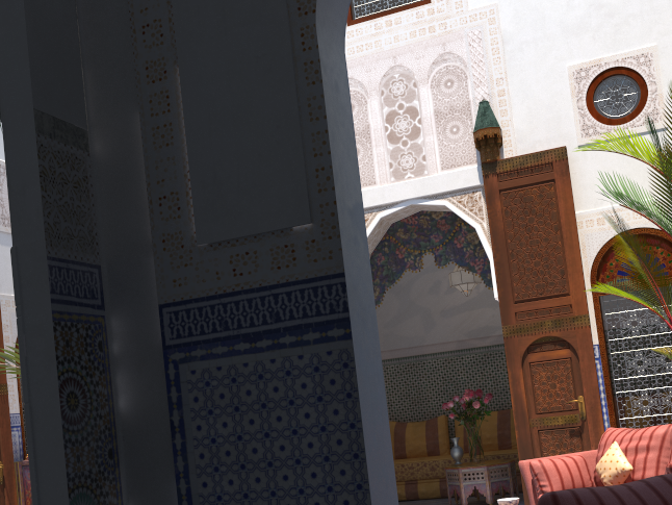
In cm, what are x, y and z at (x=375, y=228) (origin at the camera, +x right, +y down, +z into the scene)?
(28, -17, 671)

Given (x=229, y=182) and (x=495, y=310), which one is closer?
(x=229, y=182)

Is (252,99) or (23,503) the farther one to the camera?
(23,503)

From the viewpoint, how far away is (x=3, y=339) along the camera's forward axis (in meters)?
6.48

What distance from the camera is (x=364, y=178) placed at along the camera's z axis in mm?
6761

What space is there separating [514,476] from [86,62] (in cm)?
584

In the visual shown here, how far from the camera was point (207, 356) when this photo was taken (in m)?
1.84

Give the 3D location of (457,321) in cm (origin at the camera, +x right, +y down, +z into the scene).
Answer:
(116, 66, 873)

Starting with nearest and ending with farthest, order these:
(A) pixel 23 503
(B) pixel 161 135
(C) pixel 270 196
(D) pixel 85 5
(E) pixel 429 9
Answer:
1. (C) pixel 270 196
2. (B) pixel 161 135
3. (D) pixel 85 5
4. (A) pixel 23 503
5. (E) pixel 429 9

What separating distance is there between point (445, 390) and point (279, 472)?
23.2 feet

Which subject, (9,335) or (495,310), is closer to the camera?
(9,335)

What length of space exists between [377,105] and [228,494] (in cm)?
526

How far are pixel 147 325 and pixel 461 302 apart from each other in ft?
23.0

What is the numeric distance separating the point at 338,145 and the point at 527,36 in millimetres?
5116

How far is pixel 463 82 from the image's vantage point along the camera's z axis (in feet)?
21.6

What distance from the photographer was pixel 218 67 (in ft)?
6.26

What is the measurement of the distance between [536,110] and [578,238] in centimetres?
94

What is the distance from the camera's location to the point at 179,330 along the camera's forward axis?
6.15 feet

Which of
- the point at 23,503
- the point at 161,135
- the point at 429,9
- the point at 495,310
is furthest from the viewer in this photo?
the point at 495,310

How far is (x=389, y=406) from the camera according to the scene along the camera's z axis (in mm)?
8856

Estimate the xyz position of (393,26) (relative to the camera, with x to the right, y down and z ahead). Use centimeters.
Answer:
(42, -162, 682)

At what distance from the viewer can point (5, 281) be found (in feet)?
21.8

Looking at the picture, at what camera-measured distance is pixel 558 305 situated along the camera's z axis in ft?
19.9
